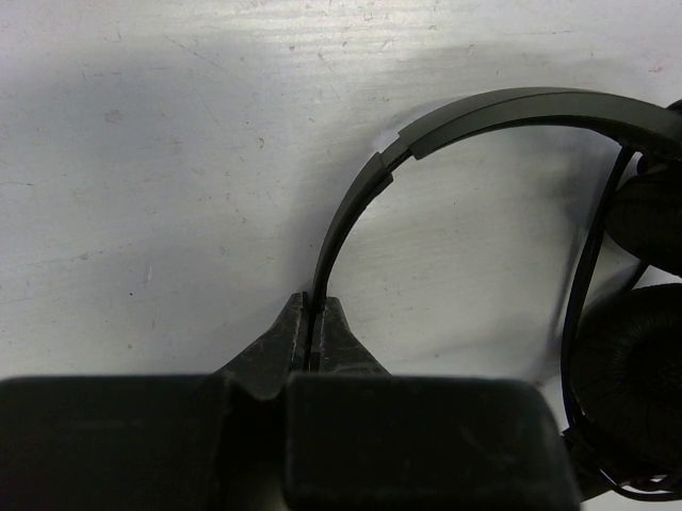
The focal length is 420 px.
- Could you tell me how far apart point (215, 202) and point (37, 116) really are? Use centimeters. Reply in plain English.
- The vector from point (215, 202) to point (37, 116) has a length of 5.2 cm.
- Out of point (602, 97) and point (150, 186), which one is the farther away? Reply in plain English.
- Between point (602, 97) and point (150, 186), the more distant from the lens is point (150, 186).
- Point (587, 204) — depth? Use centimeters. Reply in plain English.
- Point (587, 204) has a depth from the camera of 16.3 cm.
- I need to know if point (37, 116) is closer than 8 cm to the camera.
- no
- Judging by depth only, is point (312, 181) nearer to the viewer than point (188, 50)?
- no
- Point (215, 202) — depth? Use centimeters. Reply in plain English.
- Seen from the camera, point (215, 202) lies at a depth of 13.1 cm.
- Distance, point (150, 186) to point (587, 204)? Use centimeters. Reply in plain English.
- The direct distance between point (150, 186) and point (587, 204) works out to 15.9 cm.
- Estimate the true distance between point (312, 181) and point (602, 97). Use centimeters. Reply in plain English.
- As the crow flies, point (312, 181) to point (602, 97) is 8.2 cm.
